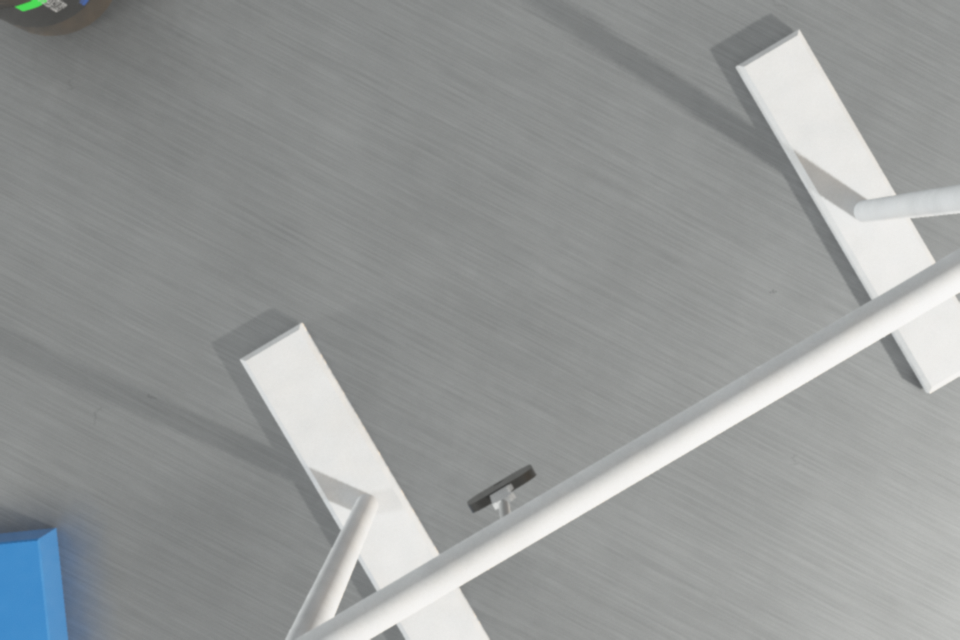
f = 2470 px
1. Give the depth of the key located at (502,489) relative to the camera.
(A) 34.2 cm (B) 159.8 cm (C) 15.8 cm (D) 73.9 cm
D
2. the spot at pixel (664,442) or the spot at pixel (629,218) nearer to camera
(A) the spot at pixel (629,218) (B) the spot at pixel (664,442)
B
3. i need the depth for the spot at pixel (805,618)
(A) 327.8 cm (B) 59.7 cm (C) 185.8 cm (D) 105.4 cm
D
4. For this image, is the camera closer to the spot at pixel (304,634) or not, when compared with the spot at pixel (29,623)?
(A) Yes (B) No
A
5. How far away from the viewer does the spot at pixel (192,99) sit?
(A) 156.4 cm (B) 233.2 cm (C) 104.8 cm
C
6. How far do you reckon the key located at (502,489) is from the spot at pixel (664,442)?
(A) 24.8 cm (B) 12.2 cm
B
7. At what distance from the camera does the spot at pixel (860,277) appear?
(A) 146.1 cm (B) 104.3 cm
B
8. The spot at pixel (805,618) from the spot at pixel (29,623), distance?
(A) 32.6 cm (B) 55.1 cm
A
